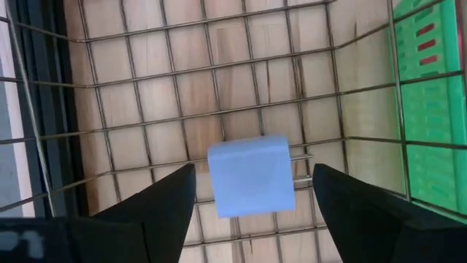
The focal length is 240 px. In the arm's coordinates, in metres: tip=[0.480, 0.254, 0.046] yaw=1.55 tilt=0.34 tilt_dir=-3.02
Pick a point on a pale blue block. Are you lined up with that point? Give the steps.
Pale blue block: at (250, 176)
Where the gripper would land: (255, 169)
Error right in the image ≈ -0.003 m
Error up in the image ≈ -0.004 m
Image right, in the arm's axes = (cos(yaw), sin(yaw)) = (cos(1.55), sin(1.55)) = (0.021, 1.000)
Image up, in the arm's axes = (-sin(yaw), cos(yaw)) = (-1.000, 0.021)
Move = error right · image right + error up · image up = -0.003 · (0.021, 1.000) + (-0.004) · (-1.000, 0.021) = (0.004, -0.003) m
New position = tip + move = (0.480, 0.254) + (0.004, -0.003) = (0.484, 0.251) m
Length of the move = √(0.004² + (-0.003)²) = 0.005 m
Lined up (within 0.02 m)? 0.005 < 0.02, so yes
